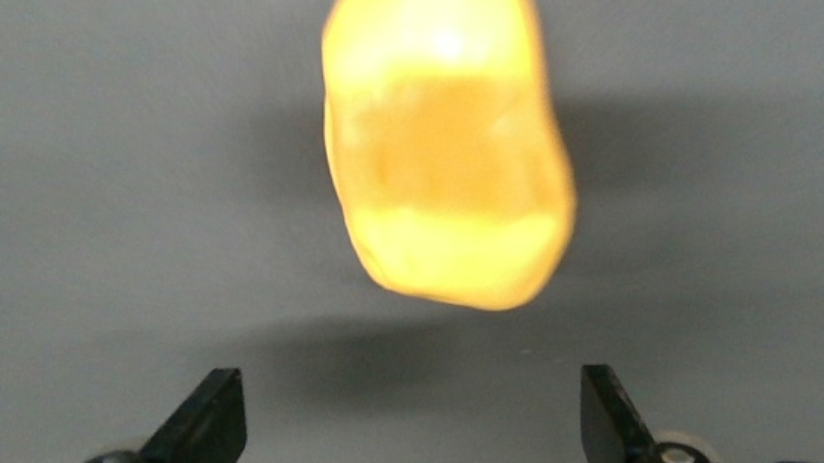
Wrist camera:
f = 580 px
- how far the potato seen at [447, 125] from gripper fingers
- 8.3 centimeters
